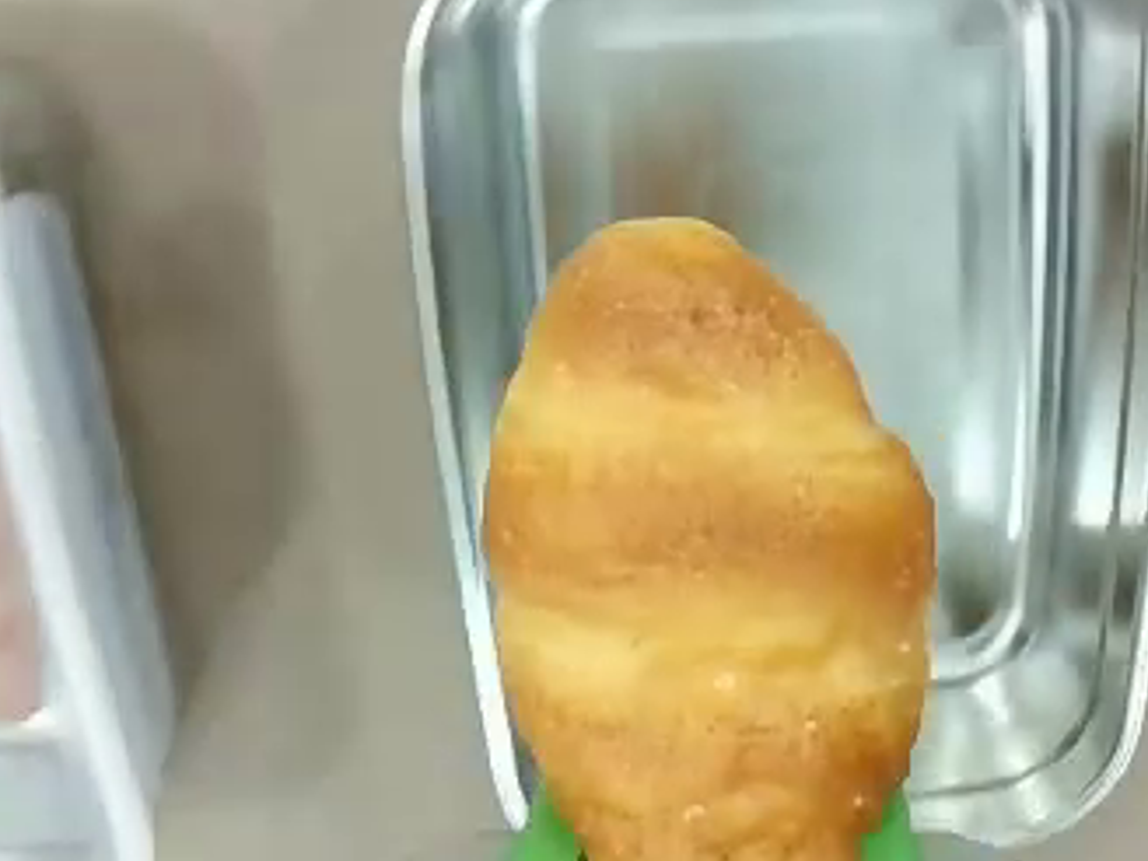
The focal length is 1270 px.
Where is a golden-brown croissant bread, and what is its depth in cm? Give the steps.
Pixel: (708, 526)
Opposite edges: (502, 651), (925, 651)
Apparent size = 925 − 502 = 423 px
Physical size ≈ 3.9 cm
Depth = focal length × physical size / apparent size = 1270 × 3.9 / 423 = 11.7 cm
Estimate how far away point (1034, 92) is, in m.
0.238
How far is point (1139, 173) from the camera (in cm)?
21.2
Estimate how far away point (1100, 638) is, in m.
0.245
